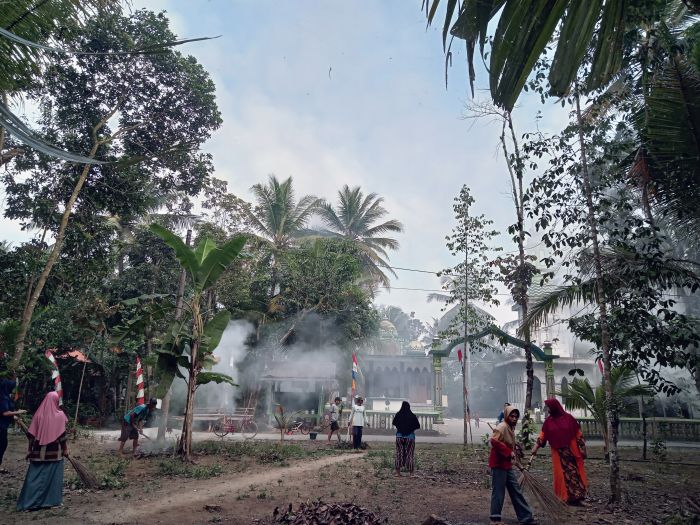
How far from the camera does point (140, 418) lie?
11773mm

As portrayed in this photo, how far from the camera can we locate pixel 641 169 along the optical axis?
6.97 meters

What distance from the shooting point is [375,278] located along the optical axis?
1205 inches

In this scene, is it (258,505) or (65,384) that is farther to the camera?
(65,384)

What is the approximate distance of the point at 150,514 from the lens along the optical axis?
6.50m

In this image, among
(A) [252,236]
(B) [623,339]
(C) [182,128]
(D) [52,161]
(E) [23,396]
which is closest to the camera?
(B) [623,339]

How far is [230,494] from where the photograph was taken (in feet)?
25.4

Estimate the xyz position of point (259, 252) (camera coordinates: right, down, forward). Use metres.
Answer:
(-4.82, -0.53, 25.38)

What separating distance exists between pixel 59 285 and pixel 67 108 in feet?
16.2

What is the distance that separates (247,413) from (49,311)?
30.5ft

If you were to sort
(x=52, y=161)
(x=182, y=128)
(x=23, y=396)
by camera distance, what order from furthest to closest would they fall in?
(x=23, y=396), (x=182, y=128), (x=52, y=161)

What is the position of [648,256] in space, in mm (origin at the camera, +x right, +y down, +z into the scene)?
(4302, -86, 6867)

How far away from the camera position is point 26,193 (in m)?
13.1

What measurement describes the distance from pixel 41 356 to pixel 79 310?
2441 millimetres

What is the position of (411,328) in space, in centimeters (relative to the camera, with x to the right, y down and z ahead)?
(858, 920, 6644)

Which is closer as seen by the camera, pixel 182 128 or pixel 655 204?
pixel 655 204

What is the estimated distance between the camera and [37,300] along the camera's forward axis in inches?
499

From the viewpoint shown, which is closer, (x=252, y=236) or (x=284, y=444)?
(x=284, y=444)

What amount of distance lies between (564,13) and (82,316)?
58.3ft

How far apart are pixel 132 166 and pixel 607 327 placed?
12.7 metres

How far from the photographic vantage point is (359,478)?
933 cm

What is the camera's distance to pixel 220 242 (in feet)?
67.2

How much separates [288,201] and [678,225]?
73.6ft
